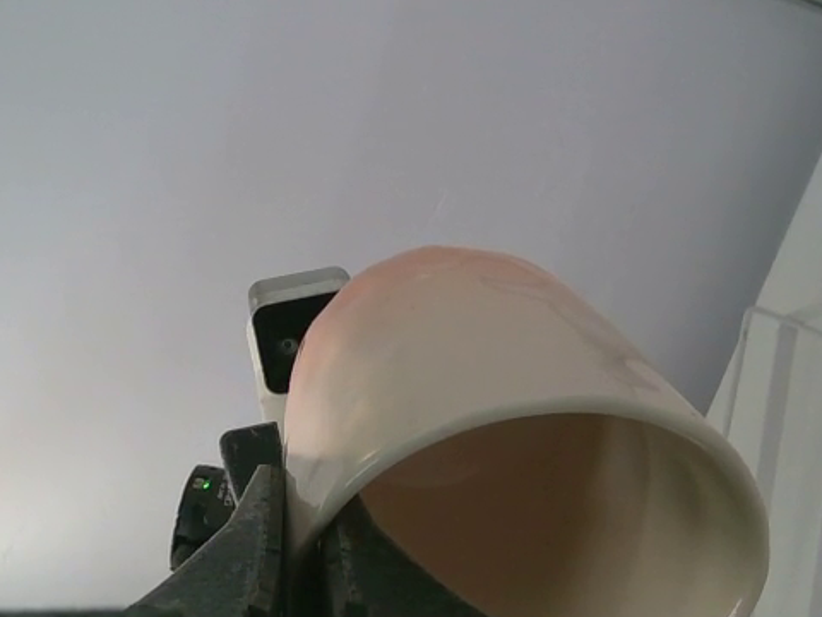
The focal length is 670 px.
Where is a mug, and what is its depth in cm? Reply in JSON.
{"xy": [514, 446], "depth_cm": 17.8}
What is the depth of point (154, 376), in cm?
73.7
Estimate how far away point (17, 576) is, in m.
0.773
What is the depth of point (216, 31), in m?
0.678
